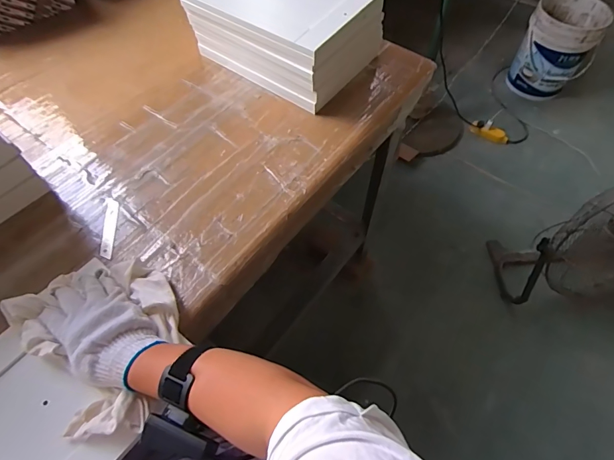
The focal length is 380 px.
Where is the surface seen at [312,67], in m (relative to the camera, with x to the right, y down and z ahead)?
(0.009, -0.257, 0.597)

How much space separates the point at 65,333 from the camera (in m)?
0.42

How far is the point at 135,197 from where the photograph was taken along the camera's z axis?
585mm

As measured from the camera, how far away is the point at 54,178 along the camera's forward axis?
23.89 inches

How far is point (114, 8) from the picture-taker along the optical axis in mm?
892

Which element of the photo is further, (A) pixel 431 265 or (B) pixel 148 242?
(A) pixel 431 265

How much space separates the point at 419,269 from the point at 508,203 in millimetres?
454

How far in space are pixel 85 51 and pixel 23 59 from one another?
4.46 inches

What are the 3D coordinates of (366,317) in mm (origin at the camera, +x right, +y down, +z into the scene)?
(207, 306, 1322)

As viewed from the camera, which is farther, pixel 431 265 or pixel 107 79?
pixel 431 265

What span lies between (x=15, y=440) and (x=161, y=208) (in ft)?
1.05

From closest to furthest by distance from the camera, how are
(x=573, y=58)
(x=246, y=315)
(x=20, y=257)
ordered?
(x=20, y=257), (x=246, y=315), (x=573, y=58)

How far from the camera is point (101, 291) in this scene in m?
0.46

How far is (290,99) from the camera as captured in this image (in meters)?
0.69

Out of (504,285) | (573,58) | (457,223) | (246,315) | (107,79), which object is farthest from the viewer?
(573,58)

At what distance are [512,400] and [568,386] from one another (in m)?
0.19

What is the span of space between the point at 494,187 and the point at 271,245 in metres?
1.28

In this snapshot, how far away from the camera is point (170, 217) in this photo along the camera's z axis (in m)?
0.57

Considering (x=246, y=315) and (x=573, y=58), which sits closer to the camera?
(x=246, y=315)

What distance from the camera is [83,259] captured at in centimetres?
52.9

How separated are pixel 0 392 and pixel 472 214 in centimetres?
153.7

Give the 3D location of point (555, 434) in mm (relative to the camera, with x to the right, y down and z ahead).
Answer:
(776, 637, 1179)

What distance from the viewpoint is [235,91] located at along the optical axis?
726 millimetres
